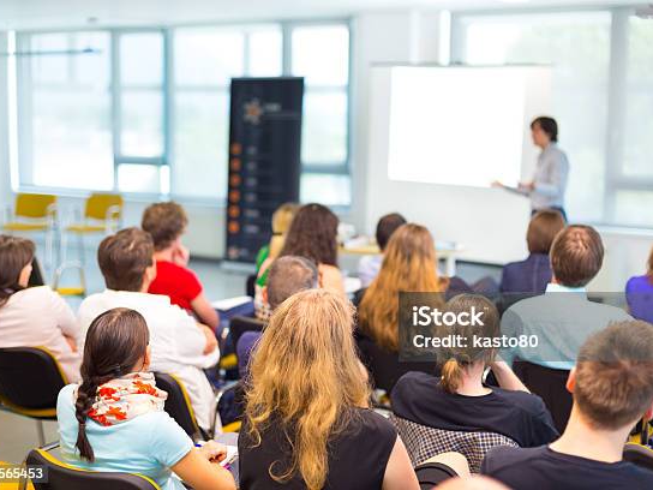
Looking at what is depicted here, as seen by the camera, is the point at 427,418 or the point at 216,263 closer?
the point at 427,418

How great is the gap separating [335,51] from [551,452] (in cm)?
752

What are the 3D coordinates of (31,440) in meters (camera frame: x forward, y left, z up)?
(4.12, 1.46, -0.96)

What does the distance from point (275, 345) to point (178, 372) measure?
4.20 ft

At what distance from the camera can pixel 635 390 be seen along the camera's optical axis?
149 cm

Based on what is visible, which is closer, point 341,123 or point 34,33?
point 341,123

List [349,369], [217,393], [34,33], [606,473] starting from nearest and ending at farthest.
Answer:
[606,473] → [349,369] → [217,393] → [34,33]

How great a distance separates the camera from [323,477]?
5.81 feet

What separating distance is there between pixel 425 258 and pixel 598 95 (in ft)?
14.3

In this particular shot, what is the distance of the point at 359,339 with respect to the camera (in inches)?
139

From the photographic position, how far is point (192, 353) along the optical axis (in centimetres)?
315

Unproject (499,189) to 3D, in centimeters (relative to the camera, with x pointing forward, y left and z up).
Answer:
(710, -148, 48)

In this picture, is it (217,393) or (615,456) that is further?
(217,393)

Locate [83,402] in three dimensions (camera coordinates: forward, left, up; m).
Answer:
(2.05, 0.60, -0.39)

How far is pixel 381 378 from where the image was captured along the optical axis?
3.47 meters

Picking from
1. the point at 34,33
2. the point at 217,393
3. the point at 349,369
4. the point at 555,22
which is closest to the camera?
the point at 349,369

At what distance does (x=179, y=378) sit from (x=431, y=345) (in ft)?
3.63

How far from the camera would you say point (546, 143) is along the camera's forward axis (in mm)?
6289

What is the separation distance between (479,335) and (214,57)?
305 inches

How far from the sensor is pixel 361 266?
490cm

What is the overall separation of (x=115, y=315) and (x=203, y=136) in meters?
7.60

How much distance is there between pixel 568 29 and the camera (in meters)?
7.27

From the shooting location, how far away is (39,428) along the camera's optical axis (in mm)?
3750
